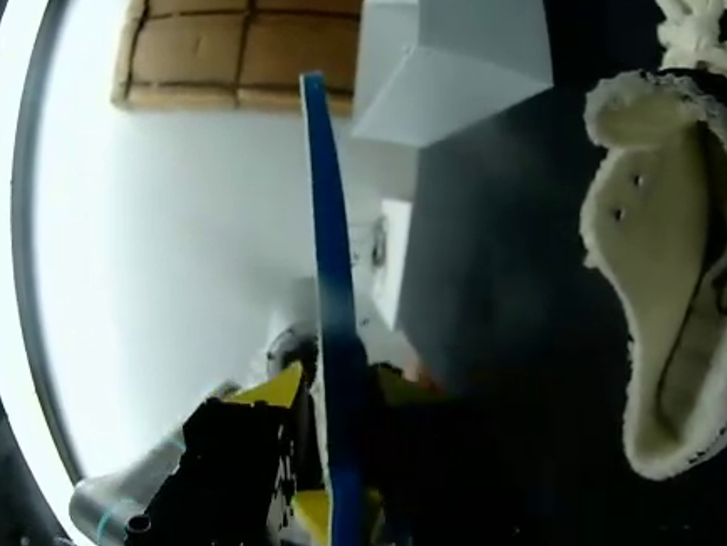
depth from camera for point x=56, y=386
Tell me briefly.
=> Roughly 60.7 inches.
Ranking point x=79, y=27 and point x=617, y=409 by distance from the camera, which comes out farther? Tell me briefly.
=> That would be point x=79, y=27.
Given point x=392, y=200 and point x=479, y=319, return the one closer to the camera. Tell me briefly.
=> That's point x=479, y=319.
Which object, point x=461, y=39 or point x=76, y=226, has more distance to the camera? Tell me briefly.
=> Point x=76, y=226 sits farther back.
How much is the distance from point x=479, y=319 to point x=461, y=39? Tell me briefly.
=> Roughly 11.9 inches in a straight line.
